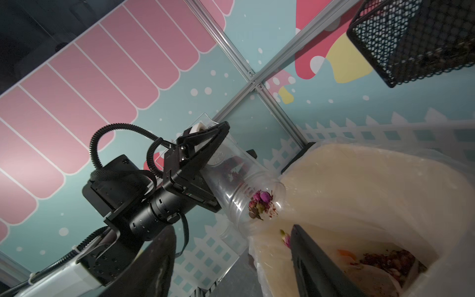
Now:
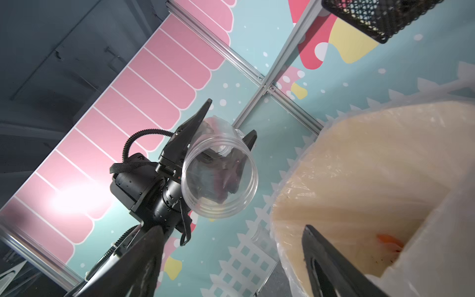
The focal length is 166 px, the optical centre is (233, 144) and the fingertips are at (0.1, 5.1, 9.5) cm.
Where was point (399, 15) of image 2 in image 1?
[415, 68]
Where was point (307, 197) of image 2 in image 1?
[286, 211]
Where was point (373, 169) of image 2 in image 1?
[353, 197]
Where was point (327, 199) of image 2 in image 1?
[303, 216]
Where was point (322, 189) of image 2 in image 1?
[302, 207]
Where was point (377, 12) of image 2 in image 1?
[397, 58]
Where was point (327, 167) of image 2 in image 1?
[310, 186]
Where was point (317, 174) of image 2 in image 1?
[298, 191]
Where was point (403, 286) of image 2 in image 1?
out of view
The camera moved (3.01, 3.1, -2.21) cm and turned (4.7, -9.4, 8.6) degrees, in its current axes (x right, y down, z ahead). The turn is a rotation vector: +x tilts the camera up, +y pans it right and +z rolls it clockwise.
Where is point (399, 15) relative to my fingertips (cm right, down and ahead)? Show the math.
In image 1: (415, 68)
Lens distortion: small
With the camera's turn undone = (415, 68) rotated by (-4.7, 9.4, -8.6) degrees = (461, 37)
Disparity in x = 461 - 399 = 62 px
Pixels from centre = 461 - 233 = 228 px
Depth = (focal length * move right - pixels from centre * move ahead) / disparity = (166 * 3.01 - 228 * (-2.21)) / 62 = (499.66 - (-503.88)) / 62 = 1003.54 / 62 = 16.2 cm
Right of the camera ≈ 16.2 cm
Down from the camera ≈ -11.7 cm
Offset = (right, down, depth) - fingertips = (16.2, -11.7, 16.2) - (0.1, 5.1, 9.5) = (16.1, -16.8, 6.7) cm
Would closing now pinch that exact spot? no
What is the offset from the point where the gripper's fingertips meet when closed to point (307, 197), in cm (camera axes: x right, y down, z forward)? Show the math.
In image 1: (286, 211)
Lens distortion: small
With the camera's turn undone = (286, 211) rotated by (-4.7, 9.4, -8.6) degrees = (333, 221)
Disparity in x = 333 - 307 = 26 px
Pixels from centre = 333 - 233 = 100 px
Depth = (focal length * move right - pixels from centre * move ahead) / disparity = (166 * 3.01 - 100 * (-2.21)) / 26 = (499.66 - (-221)) / 26 = 720.66 / 26 = 27.7 cm
Right of the camera ≈ 12.3 cm
Down from the camera ≈ 8.3 cm
Offset = (right, down, depth) - fingertips = (12.3, 8.3, 27.7) - (0.1, 5.1, 9.5) = (12.2, 3.2, 18.2) cm
Would closing now pinch that exact spot? no
